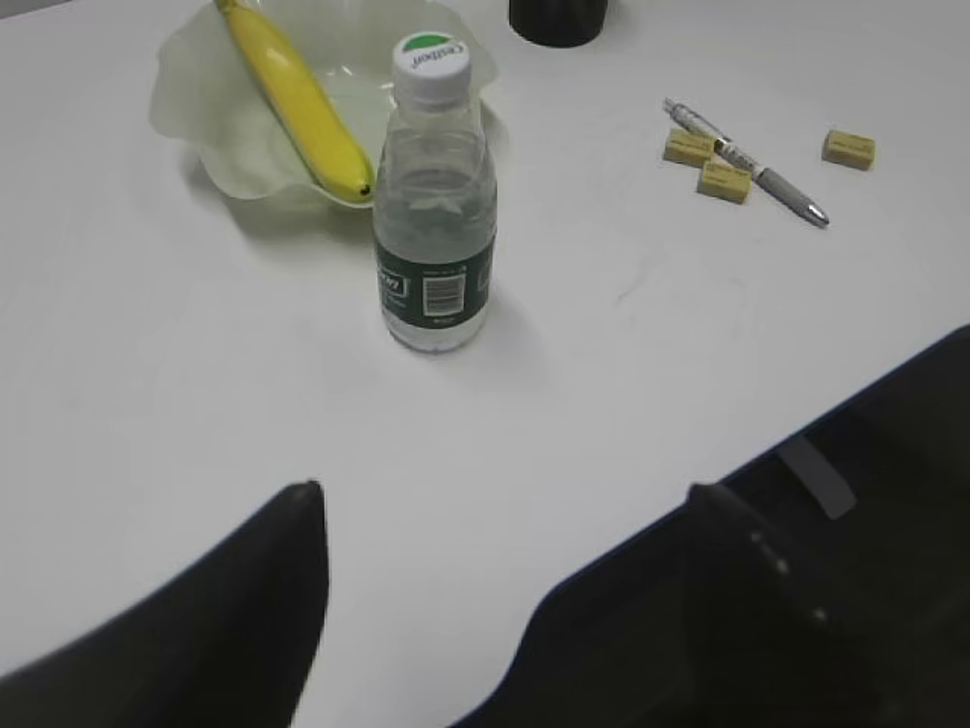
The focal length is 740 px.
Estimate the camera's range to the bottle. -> 32.6 centimetres
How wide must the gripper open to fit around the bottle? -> 5.4 centimetres
